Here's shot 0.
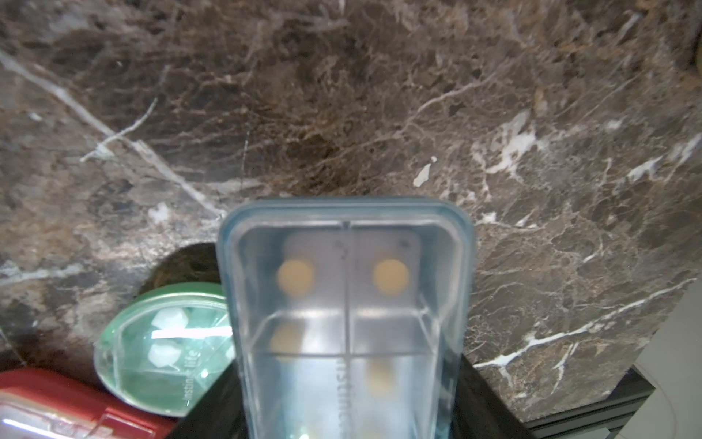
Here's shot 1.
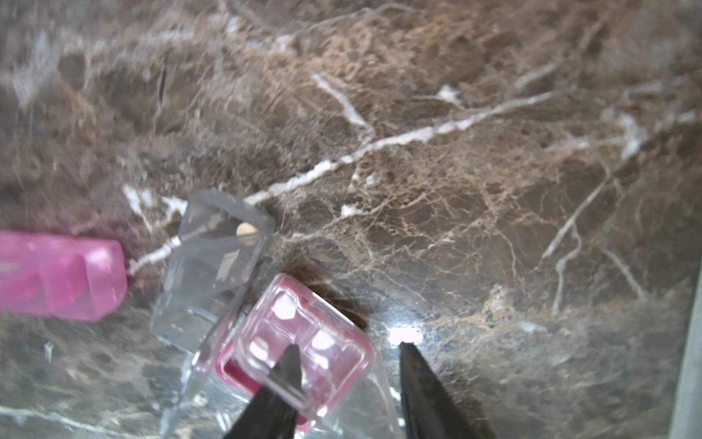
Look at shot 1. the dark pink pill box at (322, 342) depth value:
13.9 centimetres
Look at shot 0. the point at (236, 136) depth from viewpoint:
9.4 centimetres
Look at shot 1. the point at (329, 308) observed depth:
14.4 centimetres
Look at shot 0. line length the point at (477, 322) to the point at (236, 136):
17.9 centimetres
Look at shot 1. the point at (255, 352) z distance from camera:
14.2 centimetres
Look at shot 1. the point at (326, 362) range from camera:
14.1 centimetres
